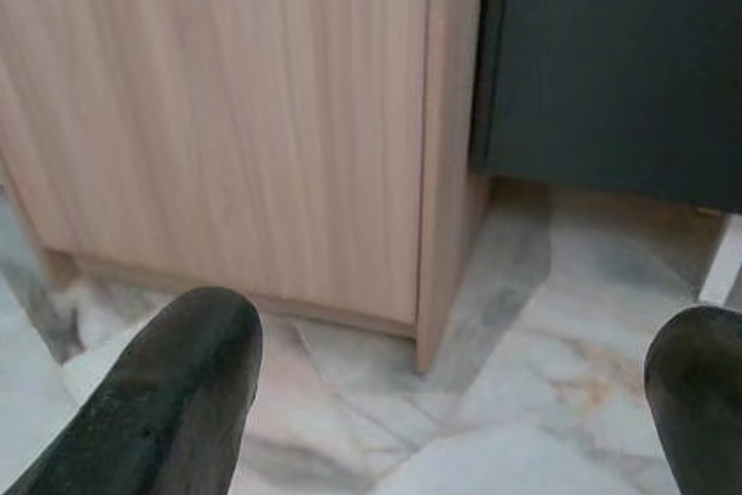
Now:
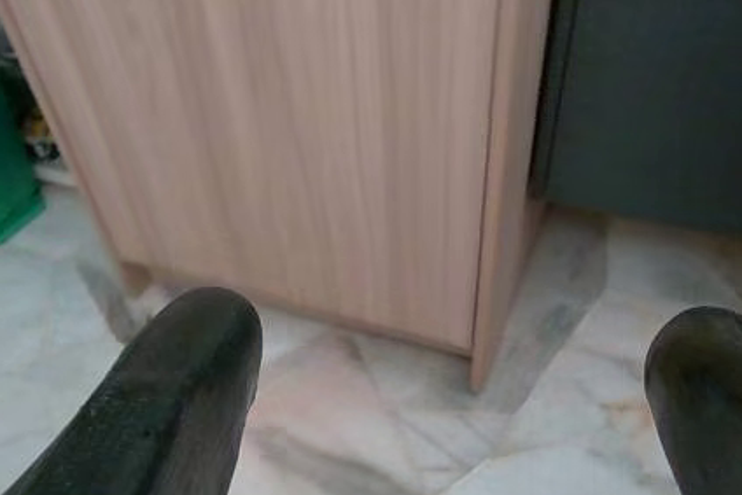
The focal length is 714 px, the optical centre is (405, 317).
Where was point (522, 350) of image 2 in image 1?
[469, 333]
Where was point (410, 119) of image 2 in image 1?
[345, 65]
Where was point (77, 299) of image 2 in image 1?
out of view
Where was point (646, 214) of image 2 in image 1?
[588, 181]
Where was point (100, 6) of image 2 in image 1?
out of view
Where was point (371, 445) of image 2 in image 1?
[313, 429]
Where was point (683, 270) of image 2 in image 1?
[627, 254]
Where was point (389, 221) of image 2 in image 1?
[326, 183]
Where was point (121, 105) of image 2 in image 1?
[40, 66]
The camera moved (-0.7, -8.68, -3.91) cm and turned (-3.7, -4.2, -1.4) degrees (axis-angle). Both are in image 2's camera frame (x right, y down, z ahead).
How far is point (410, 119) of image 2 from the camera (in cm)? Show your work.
Match in image 1: (345, 65)
Lens distortion: small
Without the rotation = (345, 65) rotated by (3.7, 4.2, 1.4) degrees = (404, 12)
Shift in y = 12 - 119 = -107 px
Pixels from centre = 12 - 317 = -305 px
Depth = (focal length * move down - pixels from centre * move ahead) / shift = (714 * (-8.68) - (-305) * (-3.91)) / (-107) = (-6197.52 - 1192.55) / (-107) = -7390.07 / (-107) = 69.1 cm
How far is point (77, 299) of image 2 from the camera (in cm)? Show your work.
Match in image 1: out of view, so can't triangulate
Depth by eye ~ 109.0 cm
